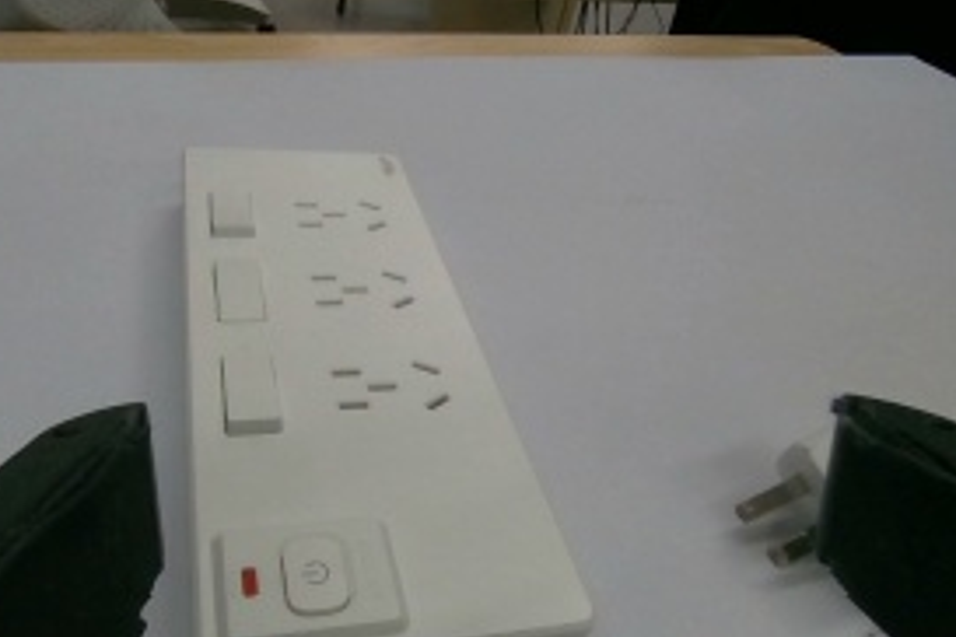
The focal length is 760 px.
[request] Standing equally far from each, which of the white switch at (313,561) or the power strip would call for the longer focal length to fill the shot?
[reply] The white switch
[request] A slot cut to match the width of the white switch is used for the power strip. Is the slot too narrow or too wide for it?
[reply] Too narrow
